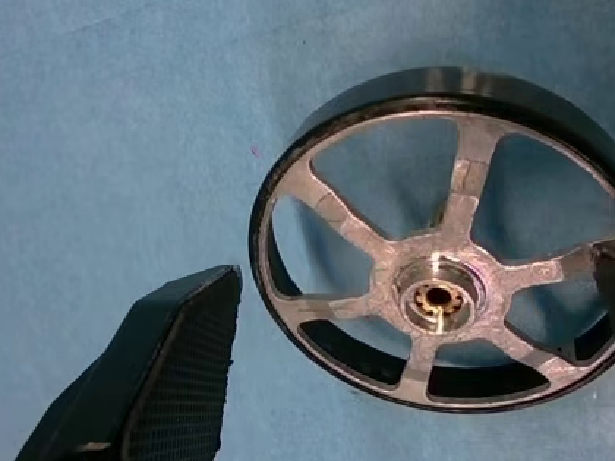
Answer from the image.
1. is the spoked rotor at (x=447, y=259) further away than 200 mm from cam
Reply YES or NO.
NO
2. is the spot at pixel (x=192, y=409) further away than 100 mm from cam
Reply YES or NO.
NO
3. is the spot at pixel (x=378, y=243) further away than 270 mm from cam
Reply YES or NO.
NO
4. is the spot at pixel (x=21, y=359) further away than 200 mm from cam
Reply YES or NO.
YES
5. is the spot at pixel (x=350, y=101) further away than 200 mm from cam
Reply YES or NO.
NO
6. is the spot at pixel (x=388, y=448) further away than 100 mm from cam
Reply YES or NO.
YES
